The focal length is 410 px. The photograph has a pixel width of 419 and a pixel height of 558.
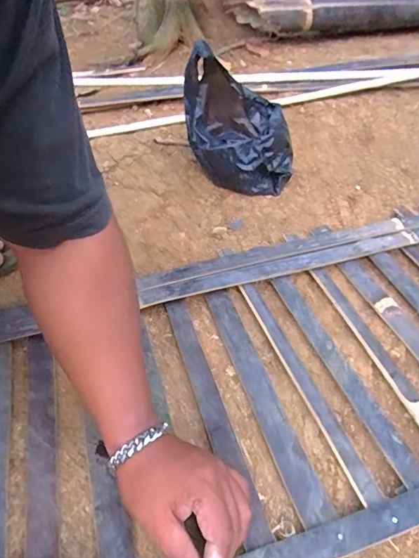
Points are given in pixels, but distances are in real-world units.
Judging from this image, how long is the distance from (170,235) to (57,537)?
1.461 ft

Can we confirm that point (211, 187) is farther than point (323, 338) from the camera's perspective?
Yes

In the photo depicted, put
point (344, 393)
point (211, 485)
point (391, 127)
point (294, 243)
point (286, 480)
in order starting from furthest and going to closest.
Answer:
point (391, 127) > point (294, 243) > point (344, 393) > point (286, 480) > point (211, 485)

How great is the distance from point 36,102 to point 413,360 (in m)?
0.492

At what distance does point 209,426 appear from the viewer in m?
0.457

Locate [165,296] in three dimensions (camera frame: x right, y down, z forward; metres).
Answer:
(-0.060, 0.023, 0.559)

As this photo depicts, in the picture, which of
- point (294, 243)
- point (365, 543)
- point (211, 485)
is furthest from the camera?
point (294, 243)

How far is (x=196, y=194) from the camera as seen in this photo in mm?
750

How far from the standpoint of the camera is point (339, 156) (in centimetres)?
82.9

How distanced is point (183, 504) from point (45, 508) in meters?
0.161

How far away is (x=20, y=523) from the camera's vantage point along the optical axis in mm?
391

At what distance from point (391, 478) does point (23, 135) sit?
0.458 meters

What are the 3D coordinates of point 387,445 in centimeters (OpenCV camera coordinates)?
(18.4, 17.3, 43.9)

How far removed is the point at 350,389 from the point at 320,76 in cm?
85.5

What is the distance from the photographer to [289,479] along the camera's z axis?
16.50 inches

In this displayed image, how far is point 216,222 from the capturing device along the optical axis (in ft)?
2.297

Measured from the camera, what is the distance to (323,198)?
75.2 centimetres

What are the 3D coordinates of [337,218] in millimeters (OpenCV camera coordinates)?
(219, -104, 713)

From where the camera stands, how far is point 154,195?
74.4 centimetres

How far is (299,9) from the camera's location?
114.0 centimetres

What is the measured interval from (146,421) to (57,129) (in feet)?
0.829

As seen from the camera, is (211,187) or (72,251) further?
(211,187)
